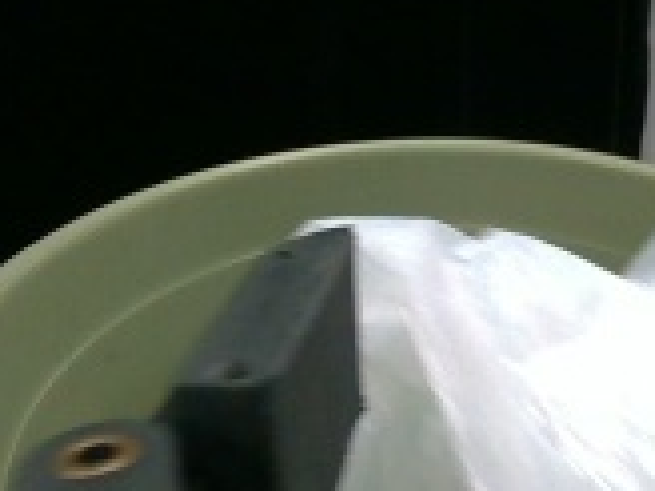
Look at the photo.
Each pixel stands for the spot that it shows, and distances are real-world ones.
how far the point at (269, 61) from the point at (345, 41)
approx 0.17 m
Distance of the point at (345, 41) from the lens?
Roughly 1.66 m.
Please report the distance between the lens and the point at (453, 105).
Roughly 1.70 m.
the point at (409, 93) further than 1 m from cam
Yes
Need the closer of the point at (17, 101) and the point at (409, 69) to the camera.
The point at (17, 101) is nearer the lens.
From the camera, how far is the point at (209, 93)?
That's 1.54 m.
